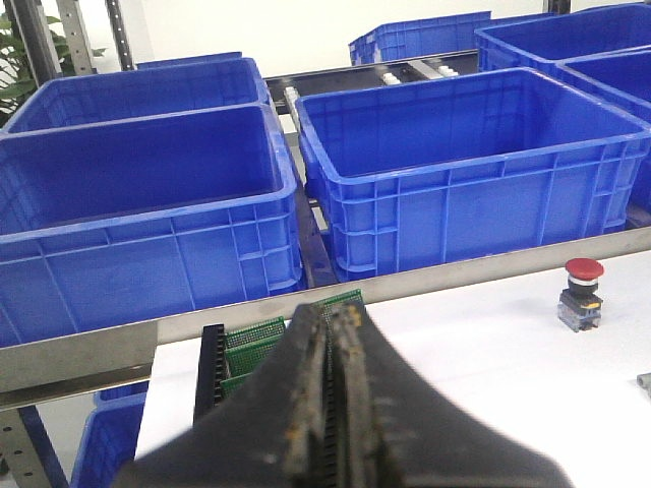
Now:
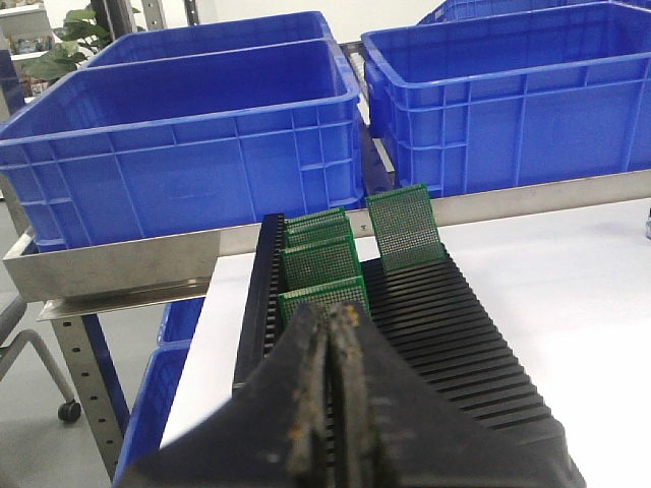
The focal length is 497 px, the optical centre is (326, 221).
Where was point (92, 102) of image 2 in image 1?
[14, 170]
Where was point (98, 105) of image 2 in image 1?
[21, 171]
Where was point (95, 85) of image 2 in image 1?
[17, 153]
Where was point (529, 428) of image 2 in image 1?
out of view
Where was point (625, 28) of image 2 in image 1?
[539, 95]
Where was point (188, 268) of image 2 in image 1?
[126, 358]
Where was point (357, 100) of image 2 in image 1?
[293, 193]
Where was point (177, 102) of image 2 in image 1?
[108, 166]
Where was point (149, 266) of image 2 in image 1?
[84, 358]
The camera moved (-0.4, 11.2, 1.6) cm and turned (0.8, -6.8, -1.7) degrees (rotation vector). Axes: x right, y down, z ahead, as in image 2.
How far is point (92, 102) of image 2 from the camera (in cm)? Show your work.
In image 1: (14, 170)
Lens distortion: small
Corrected for the turn = (14, 170) rotated by (-0.8, 6.8, 1.7) degrees = (93, 172)
Shift in y = 172 - 102 = 70 px
Pixels from centre = 172 - 221 = -49 px
Depth = (focal length * move down - pixels from centre * move ahead) / shift = (497 * 11.2 - (-49) * 1.6) / 70 = (5566.4 - (-78.4)) / 70 = 5644.8 / 70 = 80.6 cm
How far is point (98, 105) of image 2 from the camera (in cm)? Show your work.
In image 1: (21, 171)
Lens distortion: small
Corrected for the turn = (21, 171) rotated by (-0.8, 6.8, 1.7) degrees = (99, 173)
Shift in y = 173 - 105 = 68 px
Pixels from centre = 173 - 221 = -48 px
Depth = (focal length * move down - pixels from centre * move ahead) / shift = (497 * 11.2 - (-48) * 1.6) / 68 = (5566.4 - (-76.8)) / 68 = 5643.2 / 68 = 83.0 cm
